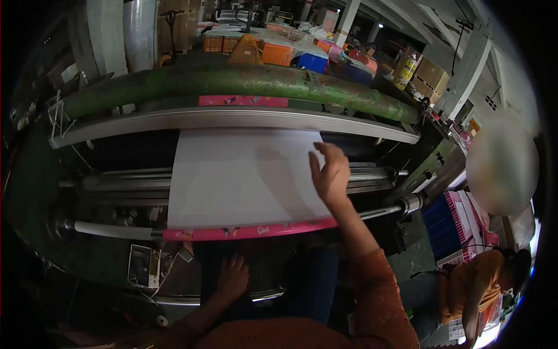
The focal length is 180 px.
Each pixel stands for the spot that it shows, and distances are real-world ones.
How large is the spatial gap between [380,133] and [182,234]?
0.567m

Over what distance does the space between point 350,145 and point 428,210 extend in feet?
6.171

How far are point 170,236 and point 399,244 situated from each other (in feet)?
2.697

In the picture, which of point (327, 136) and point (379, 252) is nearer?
point (379, 252)

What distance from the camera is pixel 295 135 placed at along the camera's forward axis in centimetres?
58.2

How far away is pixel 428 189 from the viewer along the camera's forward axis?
1.659 metres

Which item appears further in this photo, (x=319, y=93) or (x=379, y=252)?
(x=319, y=93)

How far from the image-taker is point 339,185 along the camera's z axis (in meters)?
0.320

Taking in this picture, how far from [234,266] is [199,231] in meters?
0.180

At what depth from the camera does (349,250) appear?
0.332 metres

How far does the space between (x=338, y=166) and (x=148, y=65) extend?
289.9 centimetres

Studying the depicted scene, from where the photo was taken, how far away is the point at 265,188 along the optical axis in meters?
0.456

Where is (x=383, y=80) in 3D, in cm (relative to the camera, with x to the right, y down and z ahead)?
(47.1, -41.7, 57.2)

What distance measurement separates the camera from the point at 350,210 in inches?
12.42

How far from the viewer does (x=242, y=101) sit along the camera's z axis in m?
0.843

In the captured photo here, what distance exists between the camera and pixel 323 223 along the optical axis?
1.356 feet

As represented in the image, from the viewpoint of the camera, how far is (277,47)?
2.838 metres

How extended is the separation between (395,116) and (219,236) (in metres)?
0.610

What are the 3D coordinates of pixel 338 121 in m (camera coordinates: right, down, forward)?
(0.155, -0.134, 0.393)

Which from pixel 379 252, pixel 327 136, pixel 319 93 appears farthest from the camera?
pixel 327 136

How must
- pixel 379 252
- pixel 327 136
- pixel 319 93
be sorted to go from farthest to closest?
pixel 327 136, pixel 319 93, pixel 379 252

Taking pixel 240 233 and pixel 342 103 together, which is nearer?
pixel 240 233

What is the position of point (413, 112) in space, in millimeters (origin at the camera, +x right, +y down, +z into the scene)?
(519, -243, 474)
